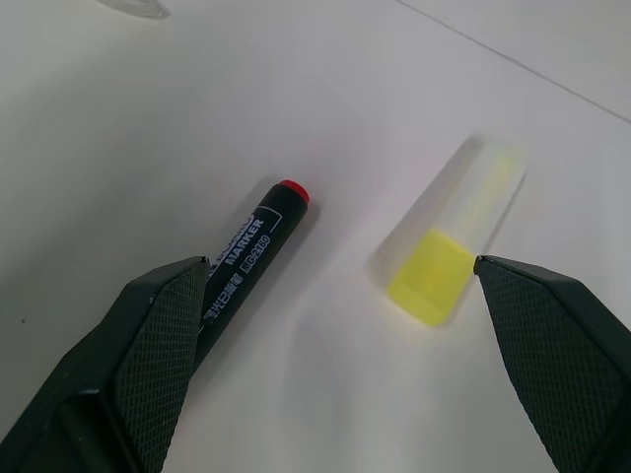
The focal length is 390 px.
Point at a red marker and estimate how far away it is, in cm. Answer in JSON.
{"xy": [242, 261], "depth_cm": 14.4}
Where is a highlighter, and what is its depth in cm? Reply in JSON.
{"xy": [448, 251], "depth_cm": 18.0}
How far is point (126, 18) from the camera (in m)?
0.22
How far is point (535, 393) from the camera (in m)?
0.08
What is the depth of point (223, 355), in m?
0.14
